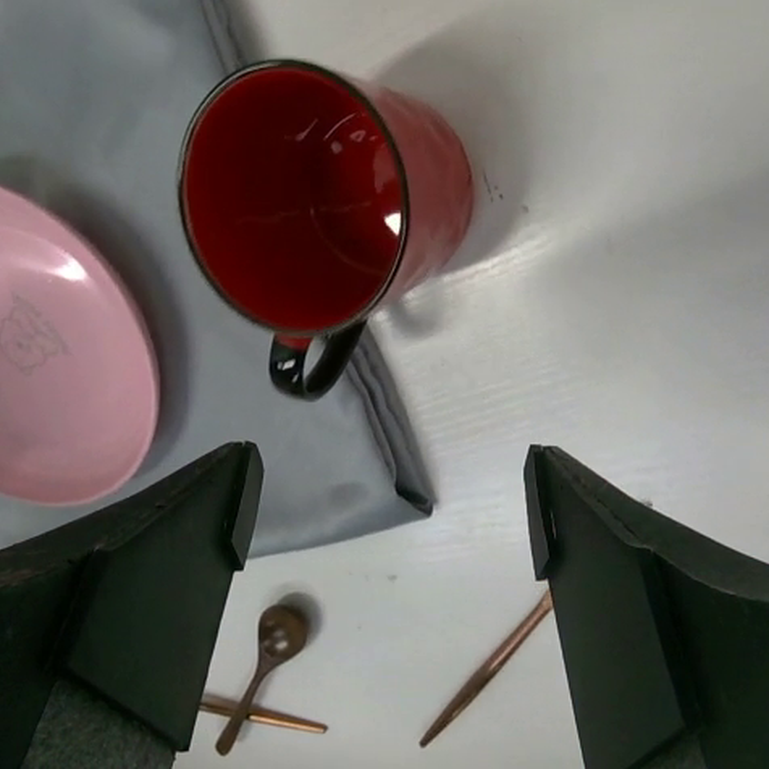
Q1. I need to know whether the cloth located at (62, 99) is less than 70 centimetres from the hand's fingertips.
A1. Yes.

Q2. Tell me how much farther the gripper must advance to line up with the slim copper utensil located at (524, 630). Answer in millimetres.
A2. 29 millimetres from the fingertips.

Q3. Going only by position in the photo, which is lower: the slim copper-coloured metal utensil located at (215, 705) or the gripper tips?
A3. The slim copper-coloured metal utensil located at (215, 705) is lower in the photo.

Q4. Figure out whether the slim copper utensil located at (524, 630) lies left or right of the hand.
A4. Right, that's it.

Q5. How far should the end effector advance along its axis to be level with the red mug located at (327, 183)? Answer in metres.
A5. The red mug located at (327, 183) is 0.164 metres ahead.

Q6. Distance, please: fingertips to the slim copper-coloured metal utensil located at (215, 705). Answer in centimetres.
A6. Roughly 38.8 centimetres.

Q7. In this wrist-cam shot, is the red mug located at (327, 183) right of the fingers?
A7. No.

